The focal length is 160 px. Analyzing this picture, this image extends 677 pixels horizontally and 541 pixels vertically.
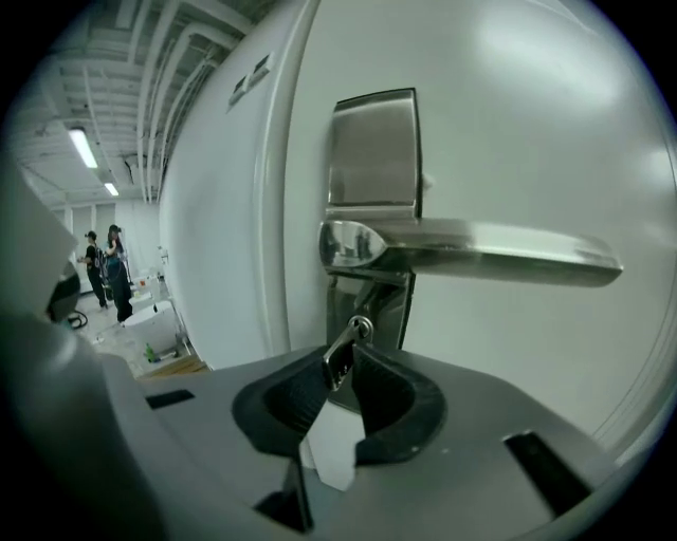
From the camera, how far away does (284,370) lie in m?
0.067

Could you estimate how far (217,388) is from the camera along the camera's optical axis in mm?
44

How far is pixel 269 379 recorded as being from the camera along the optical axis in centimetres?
5.8

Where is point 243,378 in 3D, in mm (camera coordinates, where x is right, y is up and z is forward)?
(-41, -48, 54)

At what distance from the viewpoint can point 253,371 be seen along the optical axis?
6.1 cm

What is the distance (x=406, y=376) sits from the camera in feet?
0.196

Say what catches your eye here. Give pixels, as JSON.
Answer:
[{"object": "brushed metal lock plate", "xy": [369, 148]}, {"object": "white door", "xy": [530, 95]}, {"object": "lever handle", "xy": [475, 254]}, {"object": "key", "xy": [336, 367]}]

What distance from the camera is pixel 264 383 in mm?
56

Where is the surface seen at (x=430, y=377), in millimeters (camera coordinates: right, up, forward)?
(39, -48, 56)

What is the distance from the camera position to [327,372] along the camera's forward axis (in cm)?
9.0

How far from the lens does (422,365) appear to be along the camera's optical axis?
0.221 ft
